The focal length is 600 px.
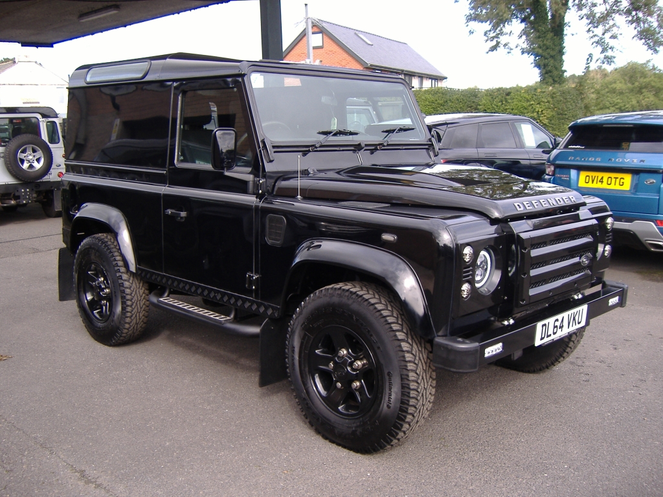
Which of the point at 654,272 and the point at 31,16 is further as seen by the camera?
the point at 31,16

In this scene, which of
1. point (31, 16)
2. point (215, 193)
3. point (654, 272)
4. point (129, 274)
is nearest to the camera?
point (215, 193)

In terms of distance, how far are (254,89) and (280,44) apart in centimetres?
588

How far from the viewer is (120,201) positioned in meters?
4.52

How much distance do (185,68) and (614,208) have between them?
4712 millimetres

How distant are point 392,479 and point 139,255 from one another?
2.52m

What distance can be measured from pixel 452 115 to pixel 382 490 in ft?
26.0

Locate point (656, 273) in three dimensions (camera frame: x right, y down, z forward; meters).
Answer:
(3.73, 0.29, 6.87)

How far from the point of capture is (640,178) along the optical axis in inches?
243

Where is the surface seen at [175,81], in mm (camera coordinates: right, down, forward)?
(-1066, -1141, 4090)

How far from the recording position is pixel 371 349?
9.62 ft

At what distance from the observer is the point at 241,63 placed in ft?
12.1

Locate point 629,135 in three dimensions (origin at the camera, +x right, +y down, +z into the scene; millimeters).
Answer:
(3200, -1215, 6449)

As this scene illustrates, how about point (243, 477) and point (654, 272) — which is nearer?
point (243, 477)

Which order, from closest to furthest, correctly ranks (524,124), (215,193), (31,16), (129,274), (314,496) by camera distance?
(314,496) → (215,193) → (129,274) → (524,124) → (31,16)

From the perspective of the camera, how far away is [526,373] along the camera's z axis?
4.15 meters

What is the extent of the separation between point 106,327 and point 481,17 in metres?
28.0

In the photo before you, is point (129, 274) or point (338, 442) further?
point (129, 274)

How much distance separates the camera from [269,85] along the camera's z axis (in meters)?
3.76

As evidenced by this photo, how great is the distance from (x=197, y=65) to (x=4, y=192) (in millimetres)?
8777

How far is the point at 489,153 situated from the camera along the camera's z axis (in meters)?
9.29

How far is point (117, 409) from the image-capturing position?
3.70 meters

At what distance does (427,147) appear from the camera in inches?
175
